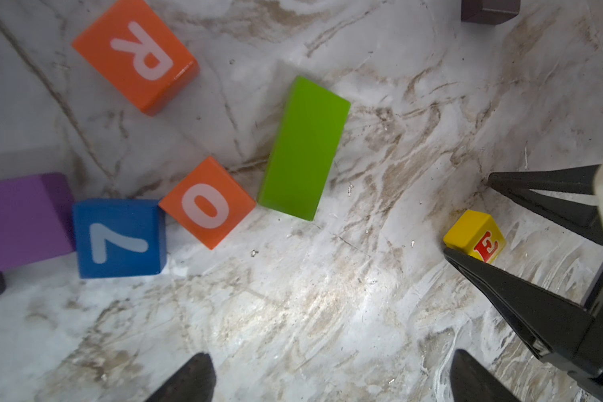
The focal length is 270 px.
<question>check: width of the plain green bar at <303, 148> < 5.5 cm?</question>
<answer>yes</answer>
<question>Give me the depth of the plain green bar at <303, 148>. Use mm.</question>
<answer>130</answer>
